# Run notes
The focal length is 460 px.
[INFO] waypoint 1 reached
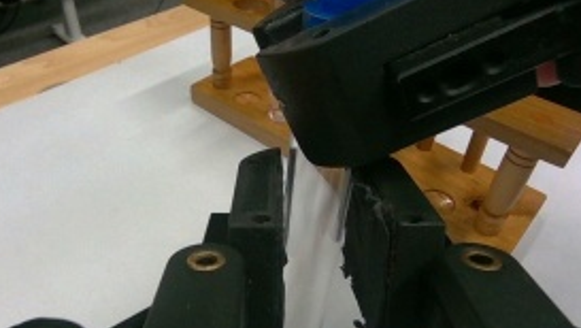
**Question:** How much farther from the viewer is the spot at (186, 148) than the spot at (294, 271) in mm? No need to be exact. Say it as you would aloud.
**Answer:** two hundred twenty-one millimetres

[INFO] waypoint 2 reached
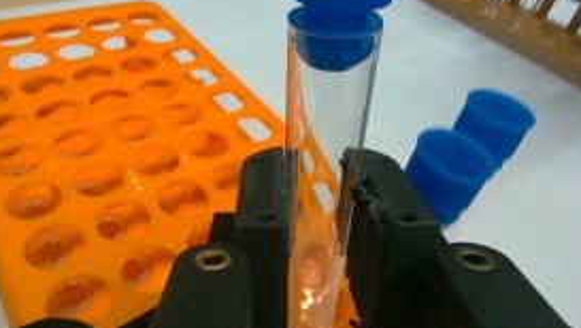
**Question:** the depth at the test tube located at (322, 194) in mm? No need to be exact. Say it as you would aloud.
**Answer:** seventy-eight millimetres

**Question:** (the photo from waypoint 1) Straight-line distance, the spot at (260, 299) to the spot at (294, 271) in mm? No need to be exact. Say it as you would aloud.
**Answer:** fourteen millimetres

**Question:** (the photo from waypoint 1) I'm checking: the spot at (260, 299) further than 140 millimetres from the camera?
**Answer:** no

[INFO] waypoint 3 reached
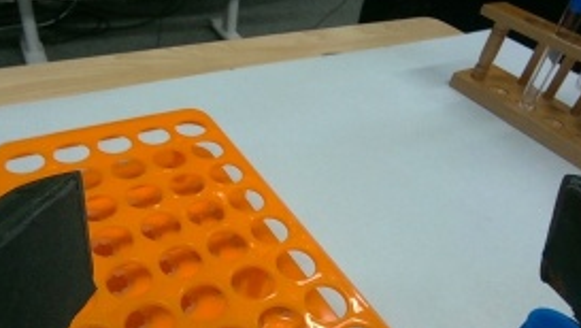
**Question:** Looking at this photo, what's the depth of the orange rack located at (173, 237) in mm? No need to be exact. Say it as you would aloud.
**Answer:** two hundred five millimetres

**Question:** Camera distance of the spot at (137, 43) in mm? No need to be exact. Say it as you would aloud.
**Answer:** one thousand seven hundred seventy-five millimetres

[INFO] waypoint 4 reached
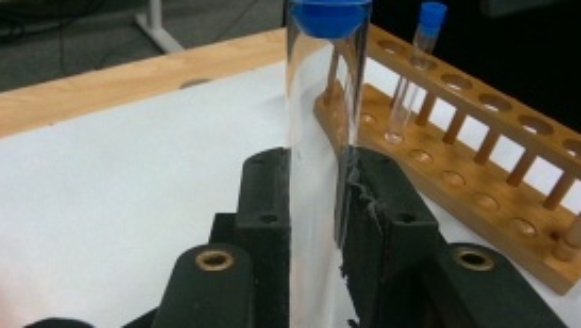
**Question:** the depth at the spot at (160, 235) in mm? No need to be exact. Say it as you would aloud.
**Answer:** two hundred ninety-four millimetres

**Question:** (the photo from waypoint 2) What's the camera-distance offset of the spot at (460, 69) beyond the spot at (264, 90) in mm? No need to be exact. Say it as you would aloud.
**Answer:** sixty-six millimetres

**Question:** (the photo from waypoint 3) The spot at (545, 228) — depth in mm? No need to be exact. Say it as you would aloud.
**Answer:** three hundred thirty millimetres

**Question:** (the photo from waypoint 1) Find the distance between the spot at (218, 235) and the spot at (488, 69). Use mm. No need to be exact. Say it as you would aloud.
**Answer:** fifty-three millimetres

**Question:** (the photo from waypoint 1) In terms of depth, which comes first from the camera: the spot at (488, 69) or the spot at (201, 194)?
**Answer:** the spot at (488, 69)

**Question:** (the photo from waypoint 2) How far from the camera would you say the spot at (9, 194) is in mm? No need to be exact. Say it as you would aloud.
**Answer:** one hundred fifty-three millimetres

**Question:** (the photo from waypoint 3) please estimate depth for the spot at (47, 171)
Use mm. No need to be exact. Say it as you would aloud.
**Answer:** two hundred twenty-five millimetres

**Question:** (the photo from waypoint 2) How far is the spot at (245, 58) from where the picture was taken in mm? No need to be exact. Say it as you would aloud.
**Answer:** three hundred thirty-seven millimetres

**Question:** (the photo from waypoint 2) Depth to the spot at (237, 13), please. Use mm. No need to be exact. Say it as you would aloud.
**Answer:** three hundred eighty-eight millimetres

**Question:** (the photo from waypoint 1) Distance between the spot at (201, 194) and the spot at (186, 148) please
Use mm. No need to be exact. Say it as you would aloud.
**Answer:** forty-seven millimetres

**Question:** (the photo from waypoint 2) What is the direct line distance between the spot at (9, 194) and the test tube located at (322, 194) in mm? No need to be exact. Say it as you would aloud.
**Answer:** one hundred twenty-six millimetres

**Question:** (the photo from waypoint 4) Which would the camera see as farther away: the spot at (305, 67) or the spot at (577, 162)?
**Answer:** the spot at (577, 162)

